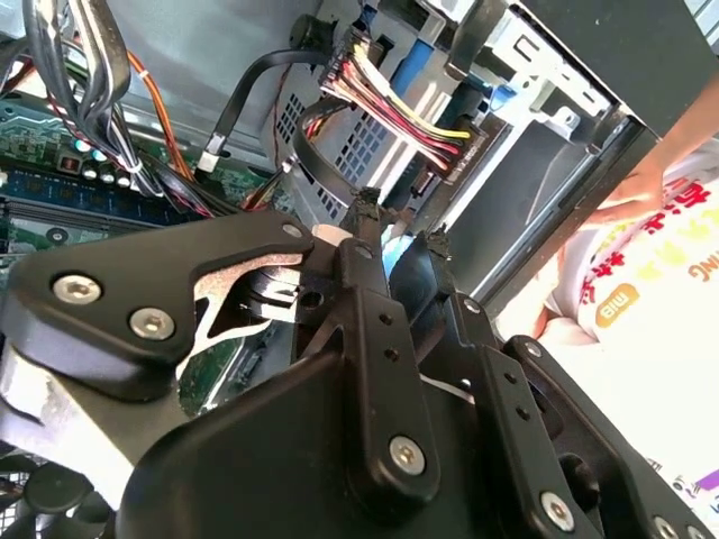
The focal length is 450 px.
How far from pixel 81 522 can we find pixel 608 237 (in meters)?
0.722

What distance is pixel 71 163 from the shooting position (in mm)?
253

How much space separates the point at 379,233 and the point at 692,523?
0.097m

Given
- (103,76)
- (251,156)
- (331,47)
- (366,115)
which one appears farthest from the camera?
(251,156)

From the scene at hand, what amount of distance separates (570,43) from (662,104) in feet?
0.241

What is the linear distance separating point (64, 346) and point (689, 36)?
0.734 feet

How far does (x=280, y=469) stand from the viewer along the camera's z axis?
60 mm

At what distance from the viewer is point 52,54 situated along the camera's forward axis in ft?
0.476

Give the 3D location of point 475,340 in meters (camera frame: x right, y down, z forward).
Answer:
(0.029, 0.018, 0.109)

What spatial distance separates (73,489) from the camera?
30.3 cm

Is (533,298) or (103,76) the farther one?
(533,298)

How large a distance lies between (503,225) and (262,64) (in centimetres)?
15.7

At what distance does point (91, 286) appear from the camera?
68 mm

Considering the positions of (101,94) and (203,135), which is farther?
(203,135)

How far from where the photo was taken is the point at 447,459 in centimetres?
7.4

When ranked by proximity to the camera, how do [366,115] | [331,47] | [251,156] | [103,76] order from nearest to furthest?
[103,76]
[366,115]
[331,47]
[251,156]

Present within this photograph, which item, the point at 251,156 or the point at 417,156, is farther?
the point at 251,156

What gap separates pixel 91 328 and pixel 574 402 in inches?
3.89

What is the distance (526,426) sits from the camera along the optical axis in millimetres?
81

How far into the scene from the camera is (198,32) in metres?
0.255

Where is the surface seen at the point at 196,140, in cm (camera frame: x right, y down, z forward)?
(-10.6, -8.3, 29.3)

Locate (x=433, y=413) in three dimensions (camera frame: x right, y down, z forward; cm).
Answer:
(1.4, 2.7, 8.3)

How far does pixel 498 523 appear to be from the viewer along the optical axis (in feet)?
0.223
